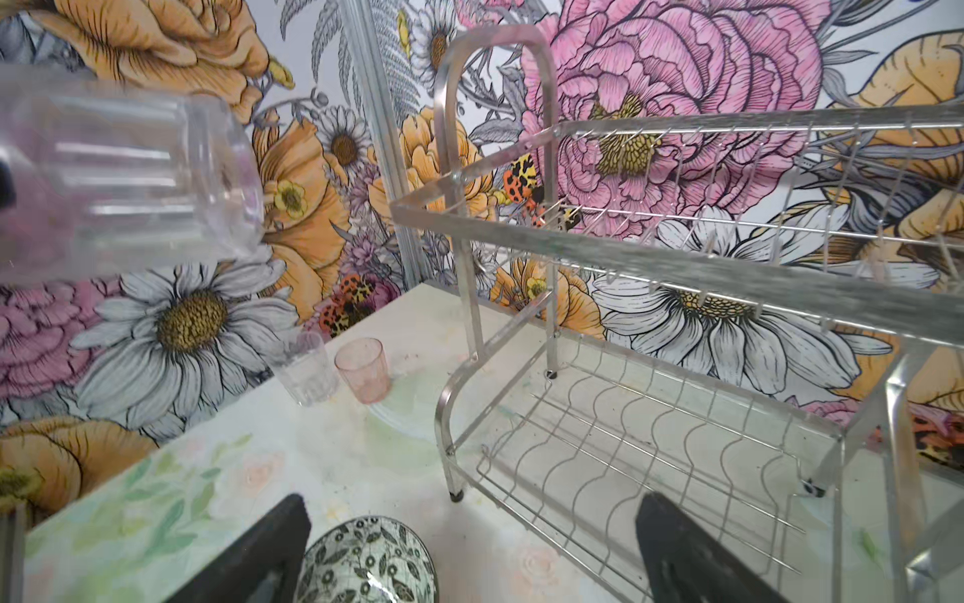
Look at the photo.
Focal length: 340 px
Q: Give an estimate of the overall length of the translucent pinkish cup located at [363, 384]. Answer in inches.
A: 3.9
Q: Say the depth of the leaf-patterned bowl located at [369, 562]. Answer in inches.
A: 11.7
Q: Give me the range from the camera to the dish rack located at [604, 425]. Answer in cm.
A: 45.5
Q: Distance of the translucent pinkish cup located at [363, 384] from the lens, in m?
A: 0.509
